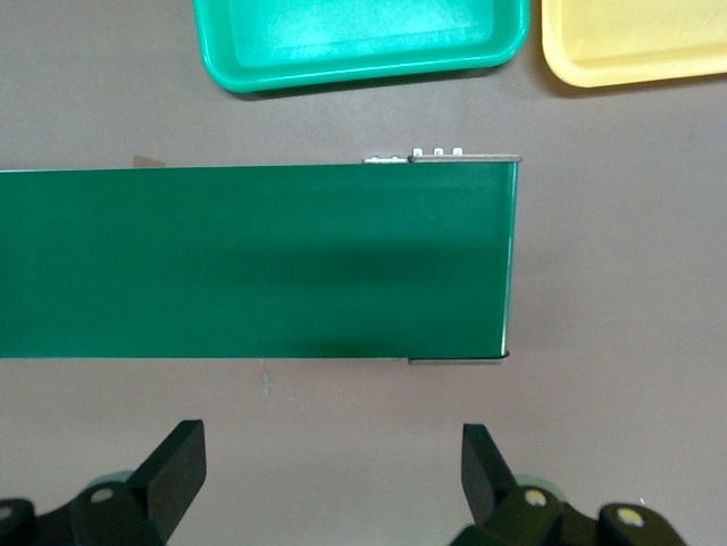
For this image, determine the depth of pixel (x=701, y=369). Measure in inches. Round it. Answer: 16
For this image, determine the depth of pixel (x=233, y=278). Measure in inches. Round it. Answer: 13
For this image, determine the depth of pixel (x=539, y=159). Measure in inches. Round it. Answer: 15
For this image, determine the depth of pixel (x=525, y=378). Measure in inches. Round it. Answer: 17
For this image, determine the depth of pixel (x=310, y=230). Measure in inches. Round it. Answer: 13
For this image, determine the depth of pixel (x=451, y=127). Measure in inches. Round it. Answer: 15
